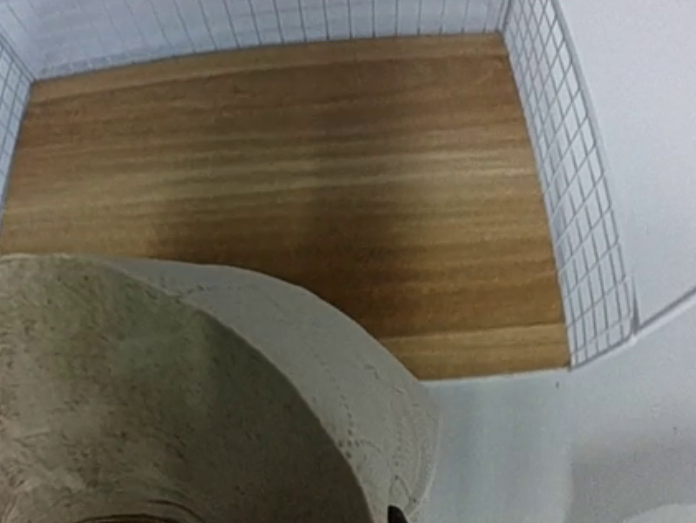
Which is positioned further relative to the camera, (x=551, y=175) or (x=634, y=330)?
(x=551, y=175)

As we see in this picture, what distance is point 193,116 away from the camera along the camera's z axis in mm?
291

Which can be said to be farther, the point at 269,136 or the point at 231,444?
the point at 269,136

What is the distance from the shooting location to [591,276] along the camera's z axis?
0.22m

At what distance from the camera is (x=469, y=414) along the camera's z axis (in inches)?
9.64

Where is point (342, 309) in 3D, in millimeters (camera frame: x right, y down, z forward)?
(-3, 21, 251)

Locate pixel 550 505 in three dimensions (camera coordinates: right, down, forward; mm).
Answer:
(92, 109, 229)

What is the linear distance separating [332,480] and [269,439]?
0.42 inches

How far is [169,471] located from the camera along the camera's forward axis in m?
0.08

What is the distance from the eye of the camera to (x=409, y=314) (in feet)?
0.82

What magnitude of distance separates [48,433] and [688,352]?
0.909ft

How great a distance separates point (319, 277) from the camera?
257 mm

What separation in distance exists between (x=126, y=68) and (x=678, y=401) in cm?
35.2

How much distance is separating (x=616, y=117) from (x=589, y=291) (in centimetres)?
13.1

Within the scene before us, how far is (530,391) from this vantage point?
24.7 cm

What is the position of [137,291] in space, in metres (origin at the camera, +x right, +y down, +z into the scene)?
(-0.031, 0.005, 0.081)

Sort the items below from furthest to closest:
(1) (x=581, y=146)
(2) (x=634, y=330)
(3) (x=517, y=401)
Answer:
(3) (x=517, y=401)
(1) (x=581, y=146)
(2) (x=634, y=330)

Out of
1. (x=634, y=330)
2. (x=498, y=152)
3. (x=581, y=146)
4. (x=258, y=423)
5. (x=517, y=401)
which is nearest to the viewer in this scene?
(x=258, y=423)

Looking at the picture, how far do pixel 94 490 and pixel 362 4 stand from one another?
28.0 centimetres

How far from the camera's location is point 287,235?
0.868 feet

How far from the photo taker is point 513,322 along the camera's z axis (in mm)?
248

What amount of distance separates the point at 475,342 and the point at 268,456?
18.1 cm
